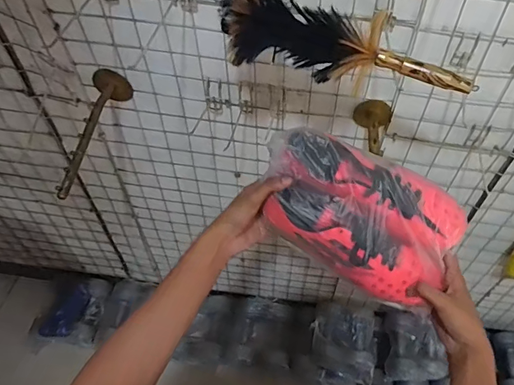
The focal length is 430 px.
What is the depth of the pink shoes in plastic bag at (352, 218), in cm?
55.4
